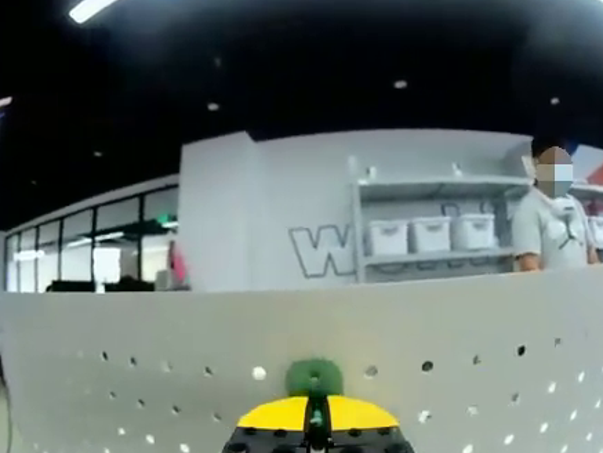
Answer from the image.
How far away from the viewer does pixel 493,314 sit? Answer in millimetres.
110mm
How far away from the viewer does pixel 396,345 sit? Answer in millimetres.
115mm
How far away from the viewer does pixel 422,391 sit? Answer in millimetres.
108mm
How far away from the viewer does pixel 493,207 sit? Answer in millimetres.
2412mm
How far away from the viewer does pixel 228,234 sit? Answer in millimetres.
2640mm
How far away from the viewer does pixel 347,166 sit? Answer in millimetres.
2764mm
